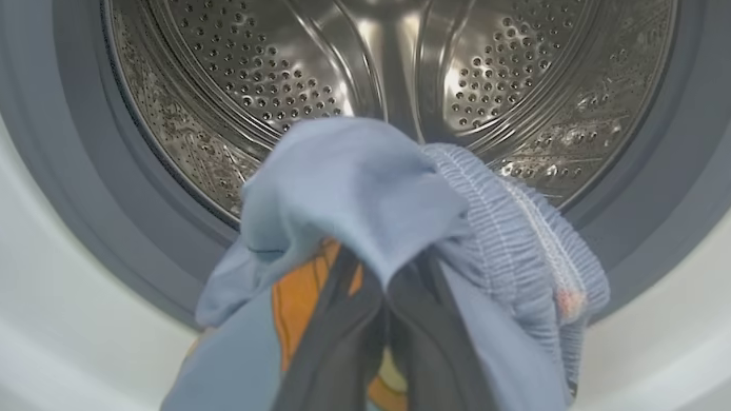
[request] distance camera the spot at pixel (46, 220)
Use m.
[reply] 0.227 m.
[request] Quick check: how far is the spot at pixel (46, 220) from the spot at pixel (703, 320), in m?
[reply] 0.324 m.
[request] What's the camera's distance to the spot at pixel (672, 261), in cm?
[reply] 25.6 cm.
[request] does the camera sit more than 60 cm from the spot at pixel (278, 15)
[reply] No.
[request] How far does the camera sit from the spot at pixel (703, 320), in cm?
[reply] 28.1 cm.
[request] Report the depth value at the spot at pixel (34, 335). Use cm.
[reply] 26.1 cm.
